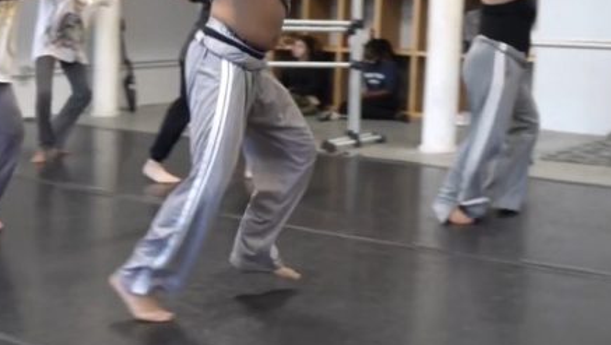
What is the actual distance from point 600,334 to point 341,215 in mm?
1914

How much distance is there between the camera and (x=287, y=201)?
3492 millimetres

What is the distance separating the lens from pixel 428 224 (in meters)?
4.68

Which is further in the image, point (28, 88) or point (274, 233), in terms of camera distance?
point (28, 88)

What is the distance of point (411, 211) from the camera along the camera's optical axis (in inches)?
196

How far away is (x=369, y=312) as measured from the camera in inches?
130

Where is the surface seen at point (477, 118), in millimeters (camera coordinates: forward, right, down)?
(4612, 776, -247)

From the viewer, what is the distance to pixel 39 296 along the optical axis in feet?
11.2

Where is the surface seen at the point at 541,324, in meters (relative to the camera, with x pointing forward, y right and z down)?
(3.19, 0.73, 0.47)

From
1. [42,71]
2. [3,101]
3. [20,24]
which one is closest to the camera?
[3,101]

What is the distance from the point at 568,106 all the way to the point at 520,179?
356cm

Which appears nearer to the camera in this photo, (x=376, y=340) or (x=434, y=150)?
(x=376, y=340)

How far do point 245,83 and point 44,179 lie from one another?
8.75 ft

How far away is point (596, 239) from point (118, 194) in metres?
2.34

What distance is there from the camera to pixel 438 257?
4.04m

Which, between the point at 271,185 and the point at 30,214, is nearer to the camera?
the point at 271,185

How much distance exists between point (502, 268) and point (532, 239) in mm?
586

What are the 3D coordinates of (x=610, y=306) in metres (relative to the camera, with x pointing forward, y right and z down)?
(3.40, 1.00, 0.44)

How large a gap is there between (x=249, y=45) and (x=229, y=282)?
909mm

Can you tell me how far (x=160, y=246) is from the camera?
3098 mm

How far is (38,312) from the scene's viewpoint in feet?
10.6

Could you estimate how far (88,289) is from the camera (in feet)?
11.5

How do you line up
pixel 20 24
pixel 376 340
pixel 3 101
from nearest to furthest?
pixel 376 340 → pixel 3 101 → pixel 20 24
